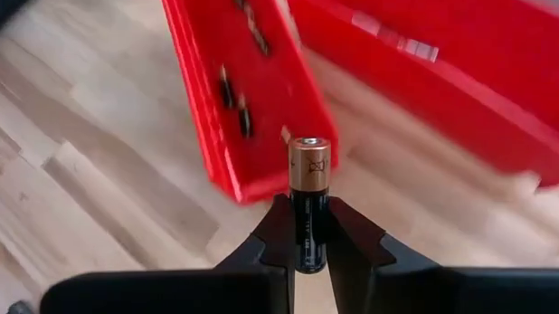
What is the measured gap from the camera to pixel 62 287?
34 mm

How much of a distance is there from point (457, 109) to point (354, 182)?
0.116 m

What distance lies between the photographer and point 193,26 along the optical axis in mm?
379

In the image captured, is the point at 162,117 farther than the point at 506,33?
Yes

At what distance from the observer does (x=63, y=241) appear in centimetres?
33.4

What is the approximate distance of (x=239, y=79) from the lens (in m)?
0.356

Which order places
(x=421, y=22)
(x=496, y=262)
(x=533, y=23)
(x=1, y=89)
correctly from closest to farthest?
(x=533, y=23) → (x=496, y=262) → (x=421, y=22) → (x=1, y=89)

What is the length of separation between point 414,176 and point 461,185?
0.046 meters

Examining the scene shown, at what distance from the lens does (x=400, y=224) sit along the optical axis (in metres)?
0.288

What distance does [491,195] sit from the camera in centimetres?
28.2

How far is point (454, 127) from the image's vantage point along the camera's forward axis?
0.914 feet

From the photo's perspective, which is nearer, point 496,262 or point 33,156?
point 496,262

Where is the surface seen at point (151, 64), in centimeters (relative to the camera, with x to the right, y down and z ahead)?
(-16.7, -12.1, 38.5)

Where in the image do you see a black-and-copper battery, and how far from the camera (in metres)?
(309, 199), 0.090 metres

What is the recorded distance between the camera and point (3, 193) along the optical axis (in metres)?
0.362

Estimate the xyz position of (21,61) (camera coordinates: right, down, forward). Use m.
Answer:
(-0.363, -0.135, 0.418)

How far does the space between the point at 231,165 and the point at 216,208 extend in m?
0.071

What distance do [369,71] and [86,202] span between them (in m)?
0.351
